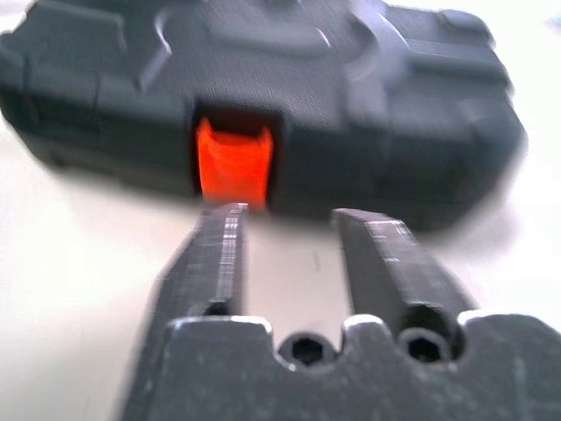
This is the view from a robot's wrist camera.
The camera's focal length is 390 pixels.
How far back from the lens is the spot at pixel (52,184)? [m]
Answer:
The camera is 0.177 metres from the spot at pixel (52,184).
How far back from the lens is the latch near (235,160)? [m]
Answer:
The camera is 0.146 metres from the latch near (235,160).
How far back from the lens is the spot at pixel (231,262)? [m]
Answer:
The camera is 0.070 metres from the spot at pixel (231,262).
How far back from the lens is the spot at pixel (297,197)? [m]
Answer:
The camera is 0.160 metres from the spot at pixel (297,197).
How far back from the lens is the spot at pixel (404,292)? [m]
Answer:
The camera is 0.067 metres from the spot at pixel (404,292).
